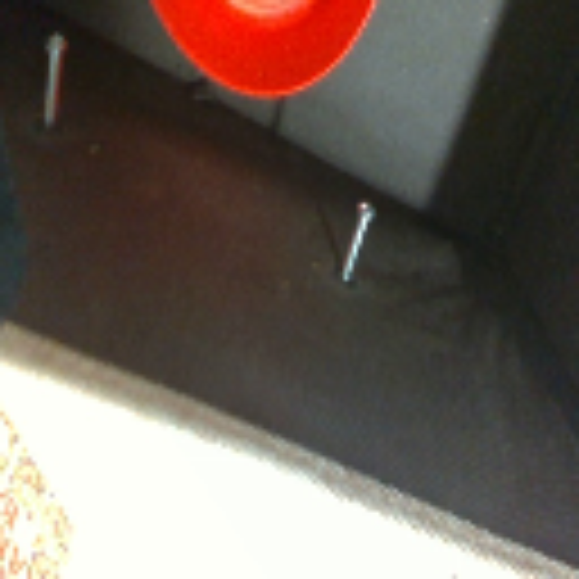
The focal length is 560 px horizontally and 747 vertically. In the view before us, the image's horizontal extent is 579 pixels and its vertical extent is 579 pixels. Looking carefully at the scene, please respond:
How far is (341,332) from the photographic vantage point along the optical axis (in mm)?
202

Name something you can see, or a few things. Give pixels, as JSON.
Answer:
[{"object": "orange-red bowl", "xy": [260, 42]}]

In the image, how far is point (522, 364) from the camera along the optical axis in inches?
9.68

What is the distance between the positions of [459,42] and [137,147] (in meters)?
0.168

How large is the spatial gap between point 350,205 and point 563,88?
122 mm

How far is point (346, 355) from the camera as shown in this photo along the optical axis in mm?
194

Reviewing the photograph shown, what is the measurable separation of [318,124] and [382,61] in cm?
4.0

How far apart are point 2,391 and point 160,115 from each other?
146 mm

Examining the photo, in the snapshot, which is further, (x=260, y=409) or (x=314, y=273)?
(x=314, y=273)

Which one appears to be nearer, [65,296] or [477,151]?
[65,296]

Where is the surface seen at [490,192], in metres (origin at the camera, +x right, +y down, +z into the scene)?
(0.111, -0.040, 0.310)

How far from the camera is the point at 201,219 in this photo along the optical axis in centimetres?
21.1

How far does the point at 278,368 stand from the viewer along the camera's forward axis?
0.570 ft

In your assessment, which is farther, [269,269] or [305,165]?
[305,165]

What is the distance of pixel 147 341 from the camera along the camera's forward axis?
156 mm

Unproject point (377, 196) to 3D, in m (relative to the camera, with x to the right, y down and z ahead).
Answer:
(0.047, -0.037, 0.301)

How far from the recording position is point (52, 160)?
7.67 inches

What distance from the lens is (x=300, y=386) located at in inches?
6.80
